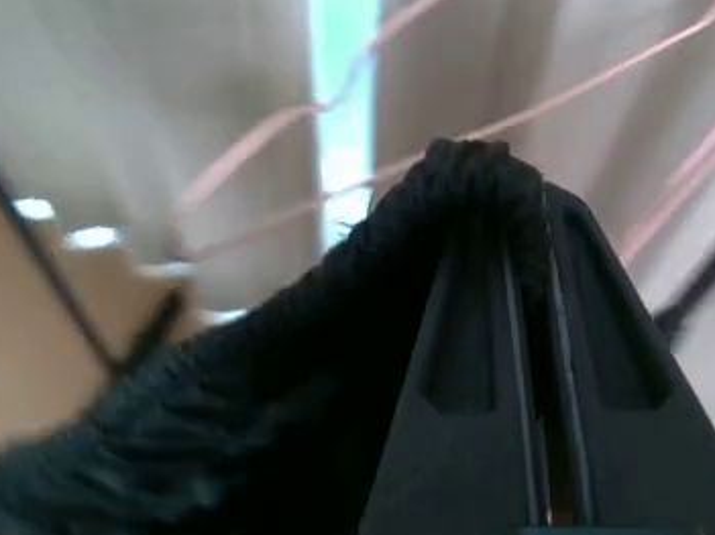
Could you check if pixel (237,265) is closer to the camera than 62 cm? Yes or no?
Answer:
No.
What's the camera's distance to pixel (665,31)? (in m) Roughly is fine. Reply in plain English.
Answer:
From the lens, pixel (665,31) is about 0.51 m away.
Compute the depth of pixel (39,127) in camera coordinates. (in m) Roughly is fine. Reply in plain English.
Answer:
In camera coordinates, pixel (39,127) has a depth of 1.19 m.
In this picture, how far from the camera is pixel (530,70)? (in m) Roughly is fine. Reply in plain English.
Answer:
Along the camera's viewing axis, pixel (530,70) is 0.57 m out.
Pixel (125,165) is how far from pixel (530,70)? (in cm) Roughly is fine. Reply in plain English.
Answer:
Taking depth into account, pixel (530,70) and pixel (125,165) are 78 cm apart.
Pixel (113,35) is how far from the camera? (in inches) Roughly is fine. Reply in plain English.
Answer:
From where the picture was taken, pixel (113,35) is about 34 in away.
